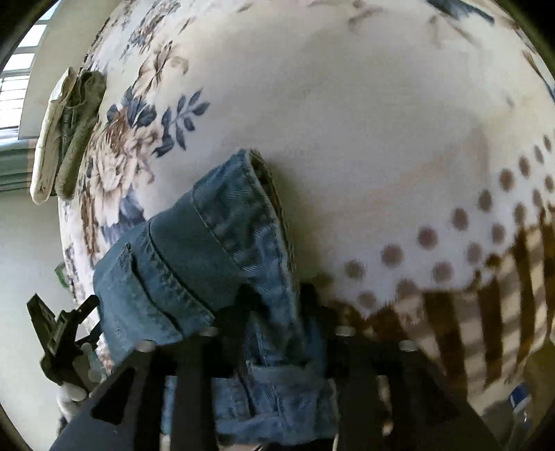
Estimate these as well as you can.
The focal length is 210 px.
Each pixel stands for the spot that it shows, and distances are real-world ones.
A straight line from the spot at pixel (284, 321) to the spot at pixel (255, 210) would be 58 millimeters long.
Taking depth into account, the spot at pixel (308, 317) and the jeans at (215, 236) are 62 millimeters apart.
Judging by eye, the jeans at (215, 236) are 107 millimeters from the camera.
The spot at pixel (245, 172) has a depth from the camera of 96 millimeters.
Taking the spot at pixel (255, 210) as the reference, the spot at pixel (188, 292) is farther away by 23 millimeters.
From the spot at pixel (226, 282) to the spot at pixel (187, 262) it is 27 millimeters.
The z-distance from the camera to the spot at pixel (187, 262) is 116 millimeters.
